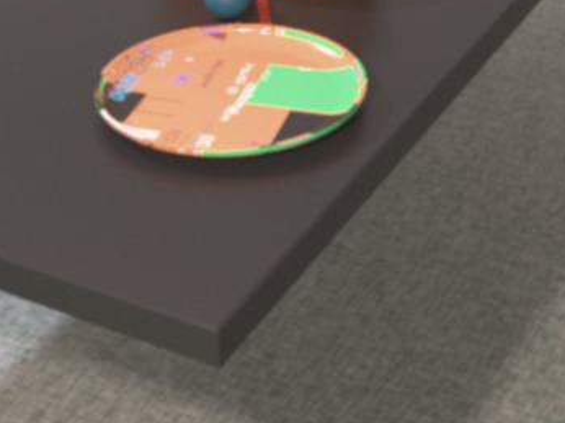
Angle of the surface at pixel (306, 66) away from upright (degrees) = 88
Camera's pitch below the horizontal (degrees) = 33
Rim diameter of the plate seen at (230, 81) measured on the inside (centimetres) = 19
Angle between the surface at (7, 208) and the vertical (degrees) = 90
